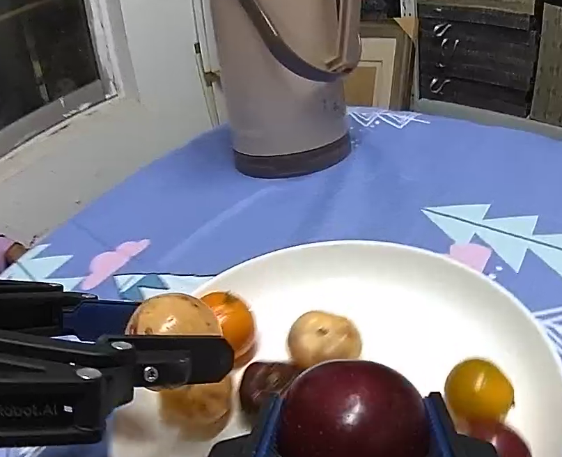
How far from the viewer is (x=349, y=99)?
141.6cm

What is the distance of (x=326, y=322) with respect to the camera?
24.5cm

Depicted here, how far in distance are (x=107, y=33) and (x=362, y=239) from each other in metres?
1.36

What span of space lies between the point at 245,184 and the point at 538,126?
3.559ft

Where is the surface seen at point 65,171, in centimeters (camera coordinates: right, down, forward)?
(-70.9, -21.0, 127.6)

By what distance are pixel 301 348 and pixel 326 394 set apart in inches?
5.64

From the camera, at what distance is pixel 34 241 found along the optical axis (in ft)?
4.02

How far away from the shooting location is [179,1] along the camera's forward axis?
4.529 ft

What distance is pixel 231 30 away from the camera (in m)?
0.45

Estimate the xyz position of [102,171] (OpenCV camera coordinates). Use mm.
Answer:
(-615, -210, 1380)

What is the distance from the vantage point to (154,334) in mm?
154

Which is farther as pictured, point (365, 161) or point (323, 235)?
point (365, 161)

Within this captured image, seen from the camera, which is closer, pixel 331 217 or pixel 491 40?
pixel 331 217

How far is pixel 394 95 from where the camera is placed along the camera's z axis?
1.33 m

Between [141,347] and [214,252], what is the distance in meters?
0.27

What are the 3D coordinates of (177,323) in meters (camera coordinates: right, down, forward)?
(-0.040, 0.035, 0.159)

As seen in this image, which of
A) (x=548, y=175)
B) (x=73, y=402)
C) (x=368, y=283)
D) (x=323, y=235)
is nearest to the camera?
(x=73, y=402)

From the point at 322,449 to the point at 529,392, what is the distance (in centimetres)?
16.7

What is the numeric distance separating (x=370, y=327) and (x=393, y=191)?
208 mm

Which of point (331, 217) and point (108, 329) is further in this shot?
point (331, 217)

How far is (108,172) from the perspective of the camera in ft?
4.58

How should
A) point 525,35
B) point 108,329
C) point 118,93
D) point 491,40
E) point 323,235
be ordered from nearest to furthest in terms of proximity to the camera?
point 108,329 → point 323,235 → point 525,35 → point 491,40 → point 118,93
